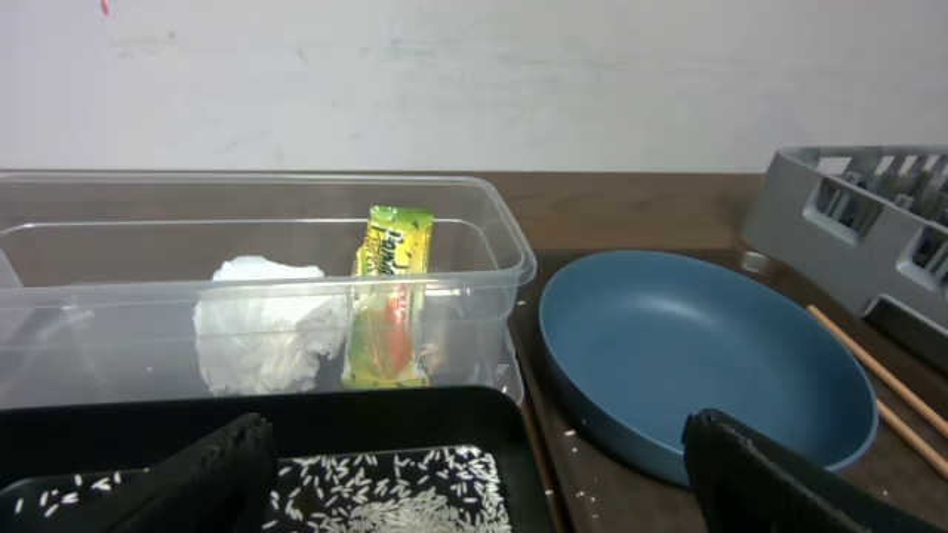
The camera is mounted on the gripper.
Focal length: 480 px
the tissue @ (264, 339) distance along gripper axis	12.9 cm
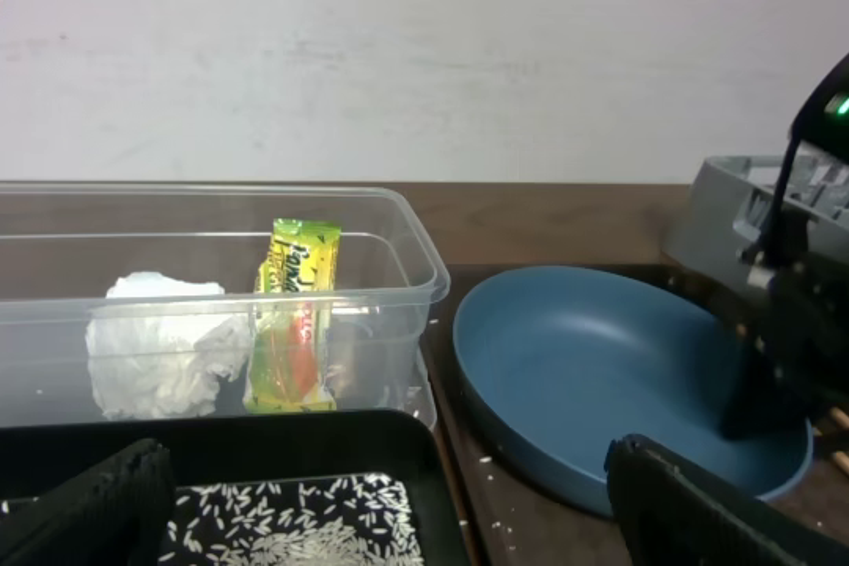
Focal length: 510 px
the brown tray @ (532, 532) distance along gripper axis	10.4 cm
